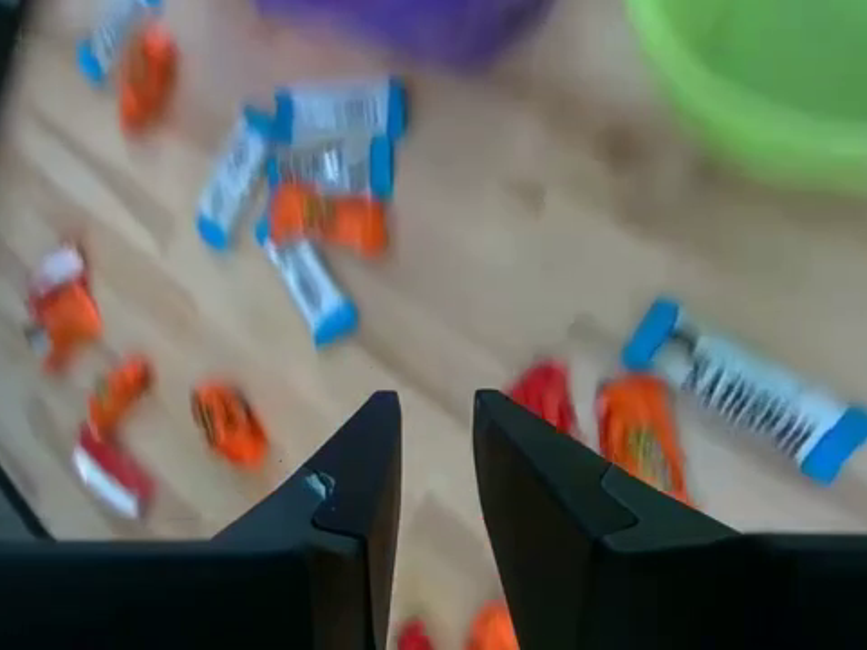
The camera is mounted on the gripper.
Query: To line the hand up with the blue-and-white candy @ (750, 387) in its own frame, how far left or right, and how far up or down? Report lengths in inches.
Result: right 5.5 inches and down 2.2 inches
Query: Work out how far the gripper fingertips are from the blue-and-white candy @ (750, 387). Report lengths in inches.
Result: 7.7 inches
